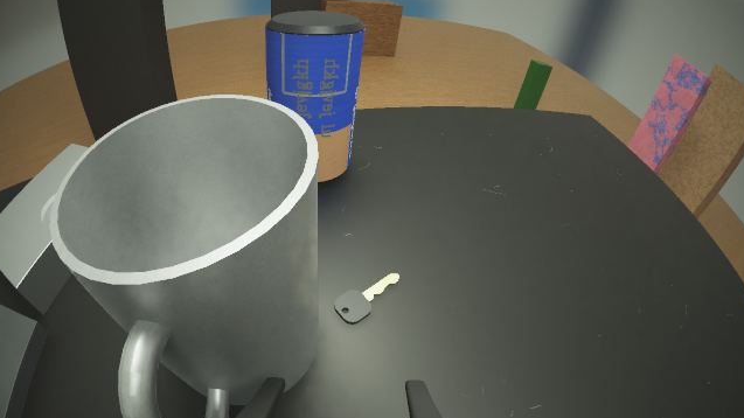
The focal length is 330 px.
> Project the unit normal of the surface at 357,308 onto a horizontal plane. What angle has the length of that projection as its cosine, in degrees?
90°
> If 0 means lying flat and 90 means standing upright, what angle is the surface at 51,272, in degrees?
90°
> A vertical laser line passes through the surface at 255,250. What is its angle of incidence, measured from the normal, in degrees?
90°
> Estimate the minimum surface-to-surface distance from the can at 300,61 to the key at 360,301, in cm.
9.3 centimeters
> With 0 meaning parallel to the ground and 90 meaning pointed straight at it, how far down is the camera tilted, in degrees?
43°
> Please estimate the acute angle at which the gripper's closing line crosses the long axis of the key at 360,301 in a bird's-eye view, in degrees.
41°
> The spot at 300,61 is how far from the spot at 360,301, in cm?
14.6 centimeters
